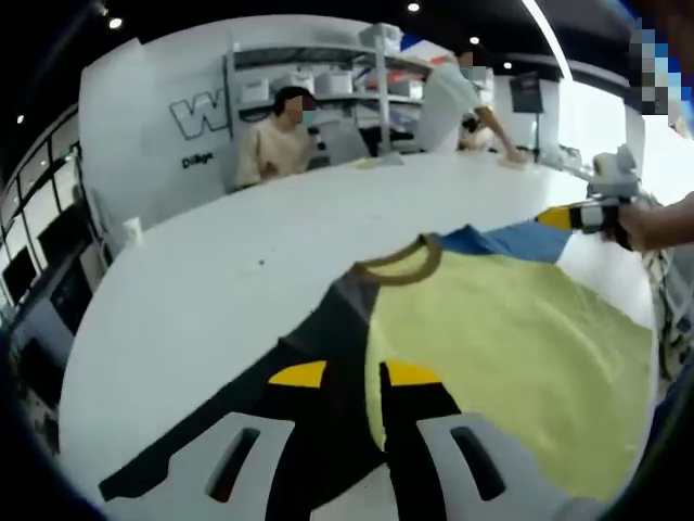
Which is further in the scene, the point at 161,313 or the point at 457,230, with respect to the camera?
the point at 457,230

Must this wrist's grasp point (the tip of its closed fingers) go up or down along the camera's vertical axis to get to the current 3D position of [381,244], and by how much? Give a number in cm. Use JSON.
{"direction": "up", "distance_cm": 7.4}

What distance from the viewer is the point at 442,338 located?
18.6cm

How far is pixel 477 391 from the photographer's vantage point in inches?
5.62

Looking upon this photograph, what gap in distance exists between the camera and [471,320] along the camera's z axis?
198 mm

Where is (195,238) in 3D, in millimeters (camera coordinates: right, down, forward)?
(-293, -44, 359)

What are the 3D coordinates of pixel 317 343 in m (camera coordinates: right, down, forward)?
(-0.031, 0.072, 0.193)

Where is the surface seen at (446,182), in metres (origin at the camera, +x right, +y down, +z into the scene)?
(0.233, -0.197, 0.520)

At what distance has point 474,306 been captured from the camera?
21.3cm

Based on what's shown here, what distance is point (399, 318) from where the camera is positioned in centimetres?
20.7

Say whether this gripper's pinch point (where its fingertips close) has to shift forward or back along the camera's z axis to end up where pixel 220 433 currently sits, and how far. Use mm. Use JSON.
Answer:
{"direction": "back", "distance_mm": 76}

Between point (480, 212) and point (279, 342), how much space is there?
0.406 metres

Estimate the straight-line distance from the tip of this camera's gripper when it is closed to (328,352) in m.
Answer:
0.070

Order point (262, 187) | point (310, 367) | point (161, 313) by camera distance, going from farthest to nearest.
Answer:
1. point (262, 187)
2. point (161, 313)
3. point (310, 367)

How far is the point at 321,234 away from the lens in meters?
0.337

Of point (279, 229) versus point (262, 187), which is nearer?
point (279, 229)

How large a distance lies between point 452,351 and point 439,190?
401mm

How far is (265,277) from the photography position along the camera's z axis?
26.8cm

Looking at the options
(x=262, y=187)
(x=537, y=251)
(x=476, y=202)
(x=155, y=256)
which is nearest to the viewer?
(x=537, y=251)

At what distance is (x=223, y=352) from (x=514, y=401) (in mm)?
262

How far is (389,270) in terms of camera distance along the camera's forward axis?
262 mm

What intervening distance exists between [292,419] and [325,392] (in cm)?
2.5

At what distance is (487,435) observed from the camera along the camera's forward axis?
0.045 metres

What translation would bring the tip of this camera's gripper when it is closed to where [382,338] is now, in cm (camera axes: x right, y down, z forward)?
(2.8, 1.5, 6.8)

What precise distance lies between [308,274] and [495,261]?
24.3 centimetres

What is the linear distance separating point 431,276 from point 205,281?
28.6 cm

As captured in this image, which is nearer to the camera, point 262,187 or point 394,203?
point 394,203
